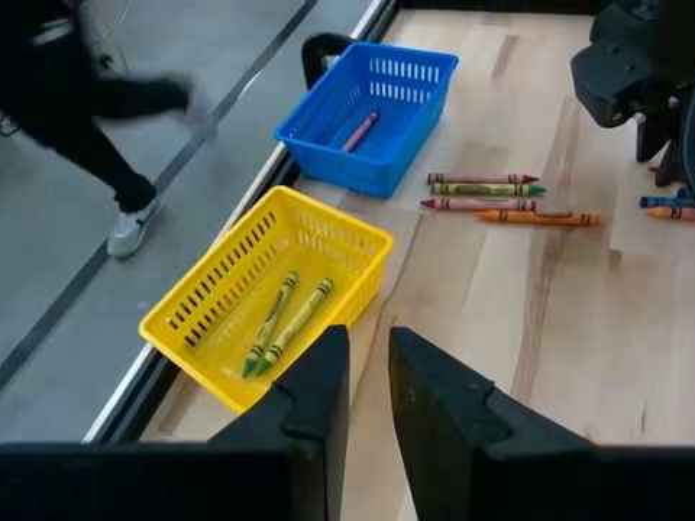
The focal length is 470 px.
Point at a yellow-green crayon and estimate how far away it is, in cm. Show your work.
Pixel: (325, 288)
Edges: (257, 374), (331, 279)
Apparent span = sqrt((331 - 257)^2 + (374 - 279)^2) = 120 px
True span: about 9.0 cm
Depth = focal length * true span / apparent span = 470 * 9.0 / 120 = 35.2 cm
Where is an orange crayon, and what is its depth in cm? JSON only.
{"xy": [498, 216], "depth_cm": 37.9}
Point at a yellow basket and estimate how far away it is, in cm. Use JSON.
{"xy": [296, 236], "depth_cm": 39.1}
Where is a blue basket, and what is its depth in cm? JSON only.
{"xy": [385, 78], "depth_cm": 47.7}
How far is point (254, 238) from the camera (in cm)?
36.8
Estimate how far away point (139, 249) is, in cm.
159.9
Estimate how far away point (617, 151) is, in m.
0.40
